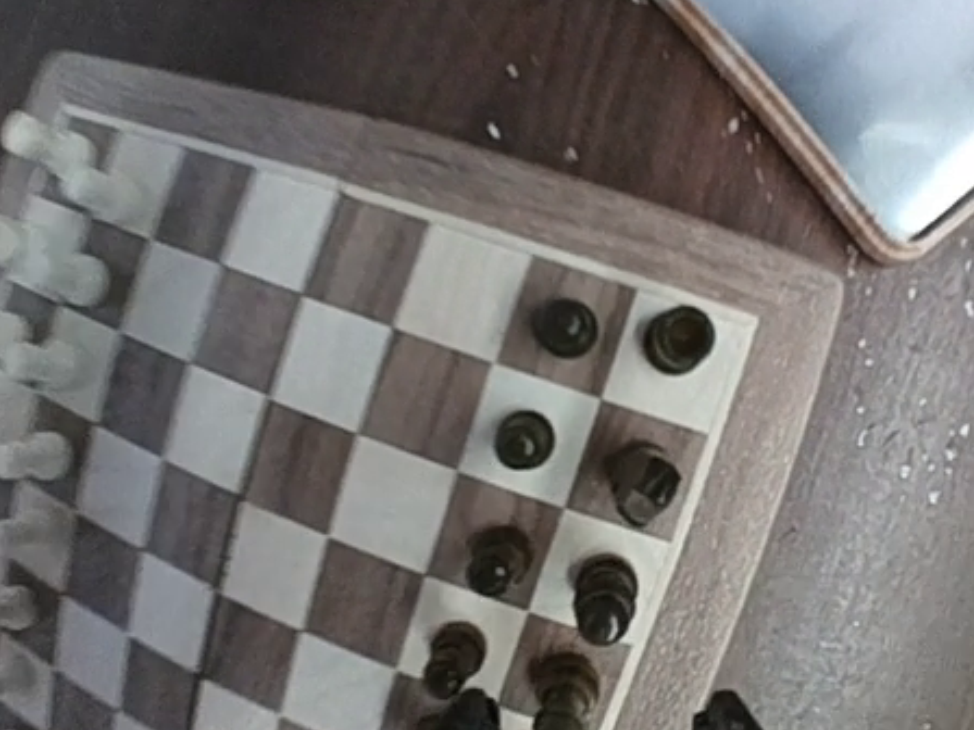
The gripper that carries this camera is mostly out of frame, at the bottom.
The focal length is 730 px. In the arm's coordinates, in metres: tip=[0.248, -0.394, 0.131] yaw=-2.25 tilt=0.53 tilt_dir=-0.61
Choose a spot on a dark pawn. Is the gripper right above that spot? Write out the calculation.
Dark pawn: at (605, 583)
Going straight down, the gripper lands at: (608, 618)
Error right in the image ≈ -0.002 m
Error up in the image ≈ 0.005 m
Image right, in the arm's axes = (cos(yaw), sin(yaw)) = (cos(-2.25), sin(-2.25)) = (-0.628, -0.778)
Image up, in the arm's axes = (-sin(yaw), cos(yaw)) = (0.778, -0.628)
Move = error right × image right + error up × image up = -0.002 × (-0.628, -0.778) + 0.005 × (0.778, -0.628) = (0.005, -0.002) m
Goal = tip + move = (0.248, -0.394) + (0.005, -0.002) = (0.253, -0.396) m
Length of the move = √(0.005² + (-0.002)²) = 0.005 m
Lined up (within 0.02 m)? 0.005 < 0.02, so yes
